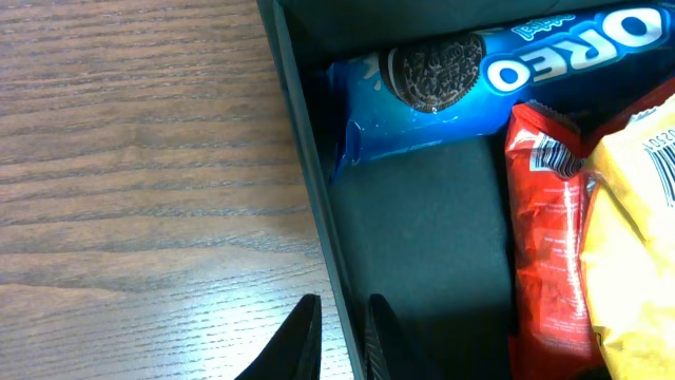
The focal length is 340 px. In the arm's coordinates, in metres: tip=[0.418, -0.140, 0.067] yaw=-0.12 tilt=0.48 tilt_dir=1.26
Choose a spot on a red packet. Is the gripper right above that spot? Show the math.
Red packet: at (543, 243)
Where the gripper would land: (322, 260)
Error right in the picture ~ 0.084 m
Error up in the picture ~ 0.015 m
Picture right, in the arm's axes = (cos(yaw), sin(yaw)) = (cos(-0.12), sin(-0.12)) = (0.993, -0.120)
Picture up, in the arm's axes = (-sin(yaw), cos(yaw)) = (0.120, 0.993)
Move = error right * picture right + error up * picture up = 0.084 * (0.993, -0.120) + 0.015 * (0.120, 0.993) = (0.085, 0.005) m
Goal = tip + move = (0.418, -0.140) + (0.085, 0.005) = (0.503, -0.135) m
Length of the move = sqrt(0.085**2 + 0.005**2) = 0.085 m
Lined up (within 0.02 m)? 0.085 >= 0.02, so no
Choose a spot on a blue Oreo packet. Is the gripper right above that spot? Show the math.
Blue Oreo packet: at (476, 73)
Where the gripper would land: (322, 260)
Error right in the picture ~ 0.054 m
Error up in the picture ~ 0.079 m
Picture right, in the arm's axes = (cos(yaw), sin(yaw)) = (cos(-0.12), sin(-0.12)) = (0.993, -0.120)
Picture up, in the arm's axes = (-sin(yaw), cos(yaw)) = (0.120, 0.993)
Move = error right * picture right + error up * picture up = 0.054 * (0.993, -0.120) + 0.079 * (0.120, 0.993) = (0.063, 0.072) m
Goal = tip + move = (0.418, -0.140) + (0.063, 0.072) = (0.481, -0.068) m
Length of the move = sqrt(0.063**2 + 0.072**2) = 0.096 m
Lined up (within 0.02 m)? 0.096 >= 0.02, so no
